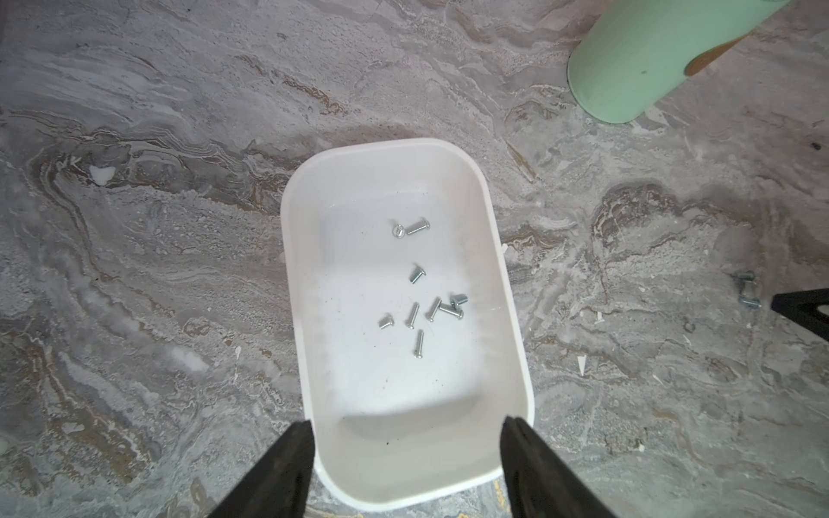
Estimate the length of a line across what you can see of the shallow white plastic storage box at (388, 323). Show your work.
Actual size ~ 15.8 cm
Edge pixels: (296, 341), (512, 301)
Size in pixels = sqrt((512 - 296)**2 + (341 - 301)**2) = 220 px
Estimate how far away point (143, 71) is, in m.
0.28
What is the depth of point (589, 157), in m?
0.32
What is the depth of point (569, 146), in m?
0.32
